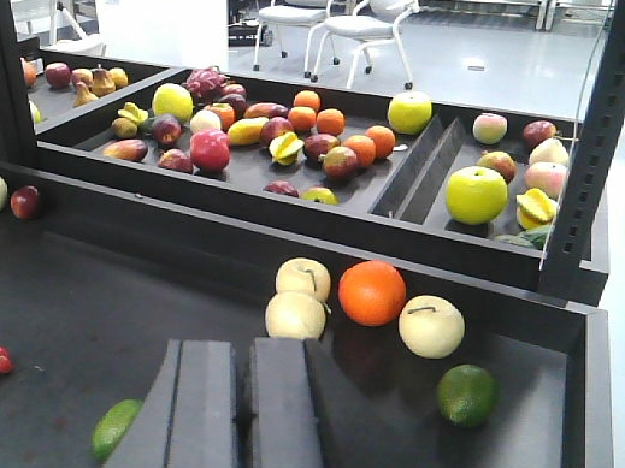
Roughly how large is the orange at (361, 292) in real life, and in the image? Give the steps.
True size ≈ 9.0 cm
Opposite edges: (338, 292), (405, 292)
Size in pixels = 405 − 338 = 67 px
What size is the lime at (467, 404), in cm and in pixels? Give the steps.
True size ≈ 6.9 cm
Opposite edges: (467, 365), (467, 426)
Size in pixels = 426 − 365 = 61 px
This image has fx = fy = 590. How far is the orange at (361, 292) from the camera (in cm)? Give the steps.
Depth = focal length × true size / size in pixels = 590 × 9.0 / 67 = 79.3 cm
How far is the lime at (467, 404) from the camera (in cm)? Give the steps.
Depth = focal length × true size / size in pixels = 590 × 6.9 / 61 = 66.7 cm
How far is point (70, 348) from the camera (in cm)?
82.0
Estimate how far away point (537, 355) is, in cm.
80.8
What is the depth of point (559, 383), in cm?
76.3
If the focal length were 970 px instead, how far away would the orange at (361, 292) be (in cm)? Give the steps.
Depth = focal length × true size / size in pixels = 970 × 9.0 / 67 = 130.3 cm
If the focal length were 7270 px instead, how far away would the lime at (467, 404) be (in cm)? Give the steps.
Depth = focal length × true size / size in pixels = 7270 × 6.9 / 61 = 822.3 cm
